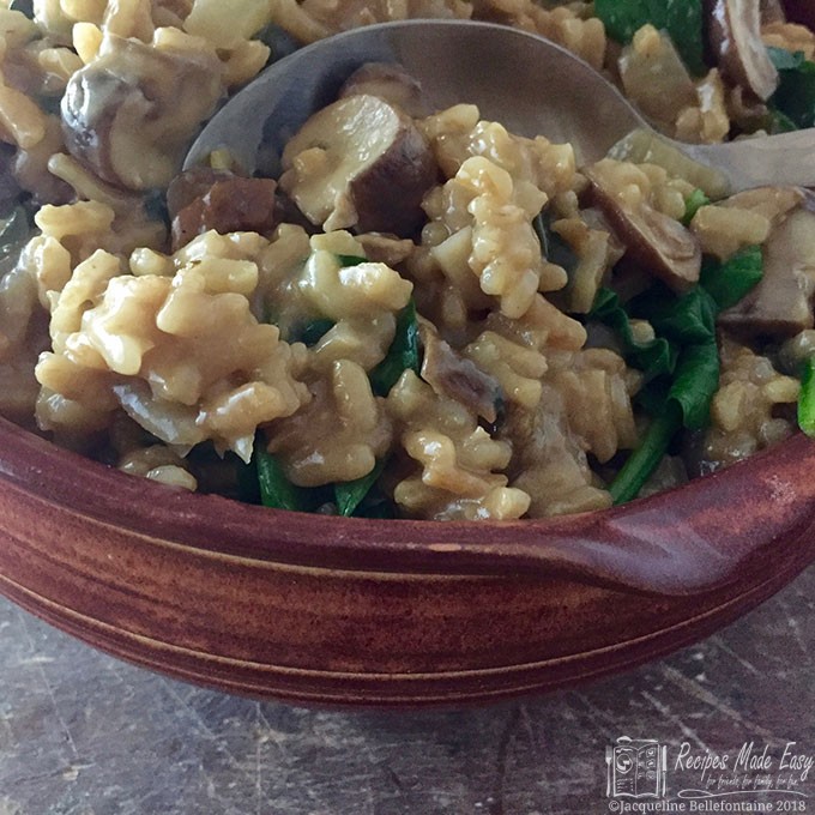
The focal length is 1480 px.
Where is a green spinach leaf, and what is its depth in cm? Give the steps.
Position in the image: (399, 352)
Edge pixels: (380, 396), (415, 303)
Span in the image = sqrt((415 - 380)^2 + (396 - 303)^2) = 99 px
Physical span ≈ 1.8 cm
Distance from the camera = focal length * physical span / span in the image = 1480 * 1.8 / 99 = 26.9 cm
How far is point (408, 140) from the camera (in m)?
0.283
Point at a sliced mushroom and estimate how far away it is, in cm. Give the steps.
Position in the image: (138, 110)
Edge pixels: (76, 157), (212, 54)
Span in the image = sqrt((212 - 76)^2 + (157 - 54)^2) = 171 px
Physical span ≈ 3.2 cm
Distance from the camera = focal length * physical span / span in the image = 1480 * 3.2 / 171 = 27.7 cm
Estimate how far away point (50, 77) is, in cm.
29.0
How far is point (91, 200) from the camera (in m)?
0.284
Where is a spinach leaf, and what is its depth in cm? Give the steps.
Position in the image: (690, 361)
Edge pixels: (628, 500), (750, 246)
Span in the image = sqrt((750 - 628)^2 + (500 - 246)^2) = 282 px
Physical span ≈ 5.6 cm
Distance from the camera = focal length * physical span / span in the image = 1480 * 5.6 / 282 = 29.4 cm
